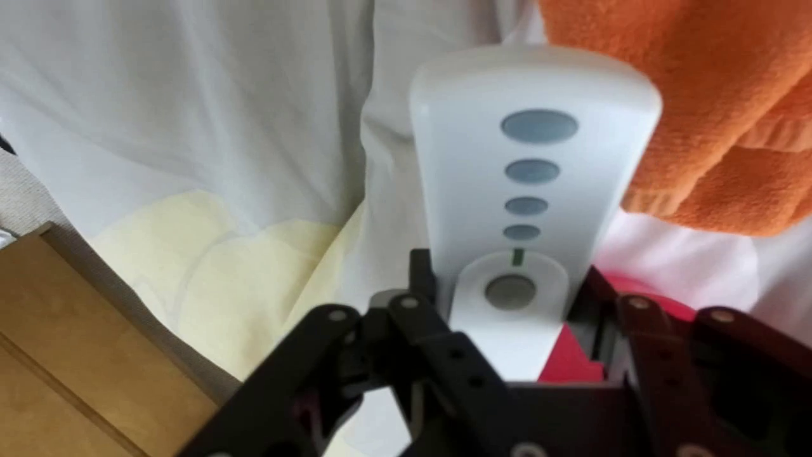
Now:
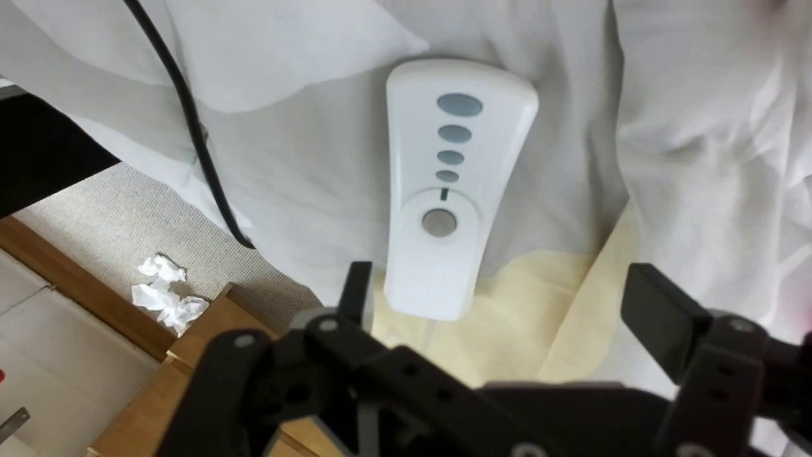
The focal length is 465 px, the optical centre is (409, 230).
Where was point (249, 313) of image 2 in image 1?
[67, 260]
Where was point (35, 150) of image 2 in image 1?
out of view
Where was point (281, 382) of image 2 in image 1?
on the gripper
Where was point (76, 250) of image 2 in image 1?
out of view
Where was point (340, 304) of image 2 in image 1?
on the gripper
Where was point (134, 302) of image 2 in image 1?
out of view
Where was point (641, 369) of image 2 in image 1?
hidden
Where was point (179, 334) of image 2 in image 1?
out of view
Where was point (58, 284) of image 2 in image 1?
out of view
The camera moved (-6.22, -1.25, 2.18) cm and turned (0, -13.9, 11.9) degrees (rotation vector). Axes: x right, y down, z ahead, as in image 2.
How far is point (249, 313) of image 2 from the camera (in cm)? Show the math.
Same point in image 1: (67, 260)
Lens distortion: small
Corrected for the turn = (67, 260) rotated by (0, 13.9, -11.9) degrees = (228, 307)
Shift in x = 228 - 249 = -21 px
Pixels from centre = 228 - 409 = -181 px
Depth = (focal length * move right - pixels from centre * move ahead) / shift = (465 * (-6.22) - (-181) * 2.18) / (-21) = (-2892.3 - (-394.58)) / (-21) = -2497.72 / (-21) = 118.9 cm
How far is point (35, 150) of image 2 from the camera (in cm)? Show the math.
Same point in image 1: out of view, so can't triangulate
Depth: about 44.9 cm
